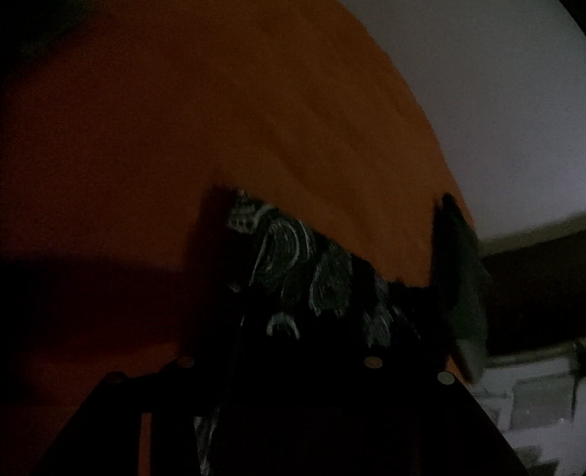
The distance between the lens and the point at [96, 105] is 4.2 inches.
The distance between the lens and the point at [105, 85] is 4.3 inches.
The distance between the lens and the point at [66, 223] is 3.7 inches.
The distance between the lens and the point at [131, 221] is 4.8 inches.
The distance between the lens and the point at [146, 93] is 5.2 inches.
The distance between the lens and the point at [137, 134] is 5.0 inches.
